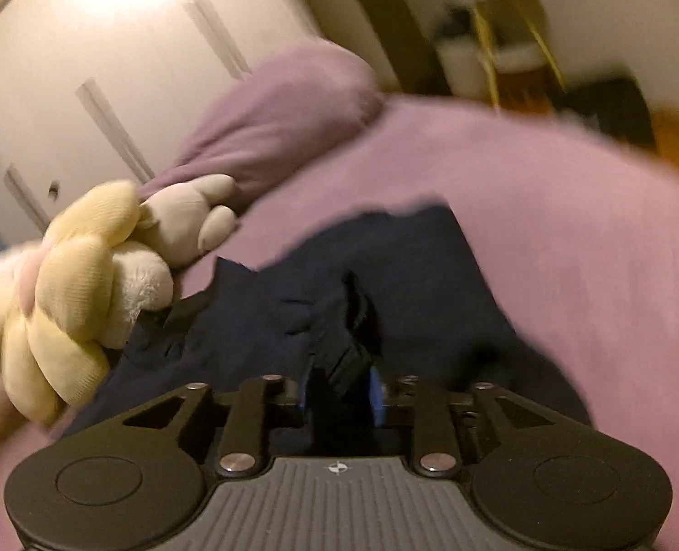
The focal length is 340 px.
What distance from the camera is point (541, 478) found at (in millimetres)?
45

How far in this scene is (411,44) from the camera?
8.276 ft

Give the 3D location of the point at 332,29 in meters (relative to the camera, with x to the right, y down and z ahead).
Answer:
(-0.069, -2.458, 2.759)

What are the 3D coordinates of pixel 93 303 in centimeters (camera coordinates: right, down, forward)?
(-33.9, 3.7, 38.1)

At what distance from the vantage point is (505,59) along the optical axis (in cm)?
136.5

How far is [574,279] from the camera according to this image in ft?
0.652

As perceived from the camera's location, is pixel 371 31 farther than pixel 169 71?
Yes

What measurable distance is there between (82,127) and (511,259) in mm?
2207

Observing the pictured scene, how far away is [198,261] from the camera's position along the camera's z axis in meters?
0.562

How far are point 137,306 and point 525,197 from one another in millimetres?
497

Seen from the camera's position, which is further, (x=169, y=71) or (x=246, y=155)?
(x=169, y=71)

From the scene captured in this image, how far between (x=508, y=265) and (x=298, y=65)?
56.4cm

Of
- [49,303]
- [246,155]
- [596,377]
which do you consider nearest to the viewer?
[596,377]

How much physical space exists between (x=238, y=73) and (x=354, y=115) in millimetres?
1421

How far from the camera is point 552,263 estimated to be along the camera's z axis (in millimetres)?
219

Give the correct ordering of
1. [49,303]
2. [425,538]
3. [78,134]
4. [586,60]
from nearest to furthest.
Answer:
[425,538] → [49,303] → [586,60] → [78,134]

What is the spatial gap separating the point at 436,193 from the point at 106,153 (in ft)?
6.613

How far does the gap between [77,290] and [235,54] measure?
170.7 cm

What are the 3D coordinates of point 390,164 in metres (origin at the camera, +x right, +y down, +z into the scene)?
(0.071, -0.157, 0.461)

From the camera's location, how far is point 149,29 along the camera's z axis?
128.9 cm

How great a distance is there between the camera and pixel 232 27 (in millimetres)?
1431

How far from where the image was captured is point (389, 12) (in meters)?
2.430

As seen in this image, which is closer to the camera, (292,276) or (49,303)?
(292,276)
